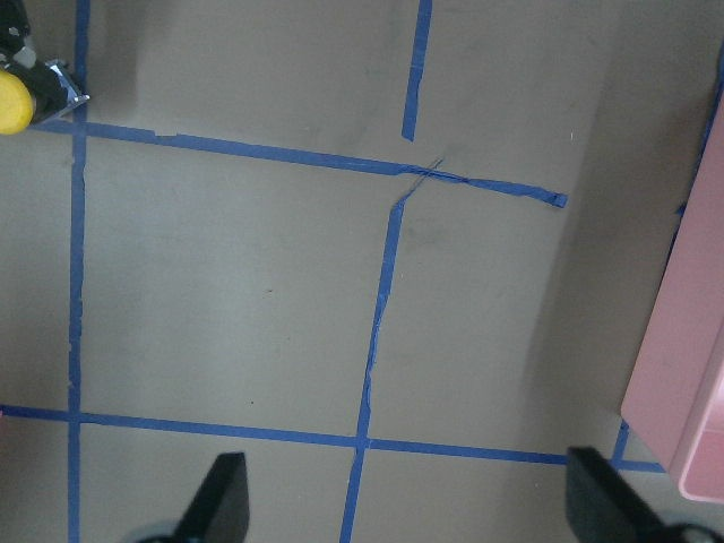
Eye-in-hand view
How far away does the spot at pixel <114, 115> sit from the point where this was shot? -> approx. 386mm
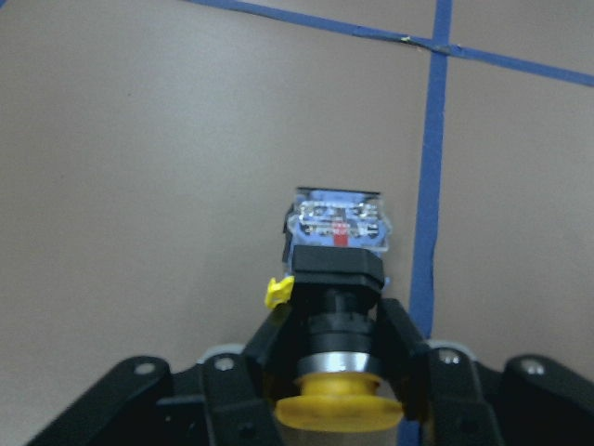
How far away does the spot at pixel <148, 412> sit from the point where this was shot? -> approx. 93mm
